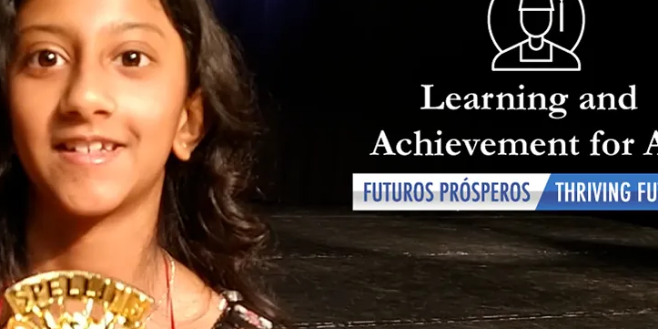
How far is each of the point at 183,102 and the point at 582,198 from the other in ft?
29.1

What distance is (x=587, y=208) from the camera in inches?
368

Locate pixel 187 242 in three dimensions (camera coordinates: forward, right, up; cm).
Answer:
(88, -11, -6)

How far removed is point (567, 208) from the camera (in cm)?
933

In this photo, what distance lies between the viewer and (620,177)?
934 cm

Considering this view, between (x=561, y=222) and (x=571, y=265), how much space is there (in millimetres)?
2064

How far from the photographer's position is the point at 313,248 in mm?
6975

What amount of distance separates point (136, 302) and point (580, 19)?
28.2 ft

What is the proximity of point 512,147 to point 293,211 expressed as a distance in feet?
6.40

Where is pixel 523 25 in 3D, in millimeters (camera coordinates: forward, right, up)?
(9018, 1502, 1074)

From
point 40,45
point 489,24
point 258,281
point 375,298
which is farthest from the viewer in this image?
point 489,24

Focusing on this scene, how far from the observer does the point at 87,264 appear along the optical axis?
783 millimetres

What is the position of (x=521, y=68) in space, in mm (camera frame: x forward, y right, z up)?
(9079, 1500, 742)

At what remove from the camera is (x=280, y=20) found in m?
8.71

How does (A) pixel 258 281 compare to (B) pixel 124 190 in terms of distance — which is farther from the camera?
(A) pixel 258 281

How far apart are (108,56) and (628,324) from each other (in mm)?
4828

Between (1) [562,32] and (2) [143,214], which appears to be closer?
(2) [143,214]

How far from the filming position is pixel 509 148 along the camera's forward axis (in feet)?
30.9

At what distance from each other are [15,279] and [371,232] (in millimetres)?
6993

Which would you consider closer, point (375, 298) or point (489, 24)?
point (375, 298)

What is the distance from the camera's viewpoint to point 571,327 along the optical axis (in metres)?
5.14

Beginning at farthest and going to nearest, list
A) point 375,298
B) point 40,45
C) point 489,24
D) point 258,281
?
point 489,24
point 375,298
point 258,281
point 40,45

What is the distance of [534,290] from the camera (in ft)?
19.6
